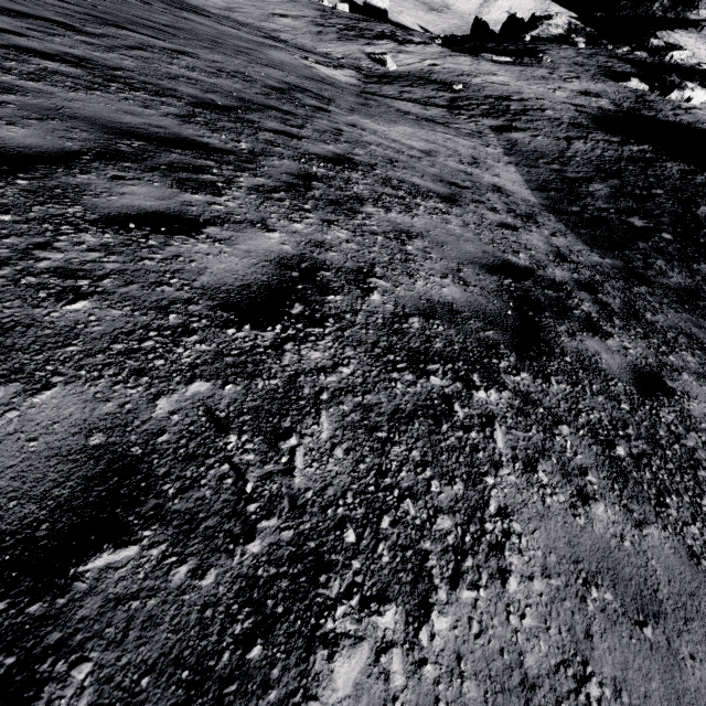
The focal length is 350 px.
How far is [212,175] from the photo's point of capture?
3.35 meters

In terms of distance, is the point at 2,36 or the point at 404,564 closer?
the point at 404,564

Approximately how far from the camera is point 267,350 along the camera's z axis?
5.98 ft

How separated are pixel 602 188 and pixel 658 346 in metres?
11.6

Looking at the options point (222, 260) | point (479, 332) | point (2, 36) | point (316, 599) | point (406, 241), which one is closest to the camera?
point (316, 599)

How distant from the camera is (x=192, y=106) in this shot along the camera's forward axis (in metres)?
5.12

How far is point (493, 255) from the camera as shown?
15.2ft

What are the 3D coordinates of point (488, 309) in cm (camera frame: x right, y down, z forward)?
(123, -40, 322)

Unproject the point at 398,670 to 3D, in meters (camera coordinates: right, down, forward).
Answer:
(0.13, 0.88, 0.98)

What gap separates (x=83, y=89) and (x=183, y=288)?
4104mm

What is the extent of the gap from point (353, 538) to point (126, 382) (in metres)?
1.07

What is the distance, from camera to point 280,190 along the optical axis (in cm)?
363

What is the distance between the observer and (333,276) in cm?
266

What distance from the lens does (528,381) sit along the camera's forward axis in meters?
2.43

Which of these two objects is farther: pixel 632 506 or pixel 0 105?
pixel 0 105

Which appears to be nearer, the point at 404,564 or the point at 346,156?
the point at 404,564

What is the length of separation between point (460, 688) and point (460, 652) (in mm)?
84

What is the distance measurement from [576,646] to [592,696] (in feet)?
0.39

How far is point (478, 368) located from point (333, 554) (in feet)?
5.19

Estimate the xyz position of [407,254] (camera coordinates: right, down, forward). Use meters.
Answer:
(0.55, -0.99, 3.55)

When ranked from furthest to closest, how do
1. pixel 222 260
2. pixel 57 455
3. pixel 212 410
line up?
pixel 222 260 → pixel 212 410 → pixel 57 455

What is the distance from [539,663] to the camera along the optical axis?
1.11m

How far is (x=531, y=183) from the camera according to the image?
37.9 feet
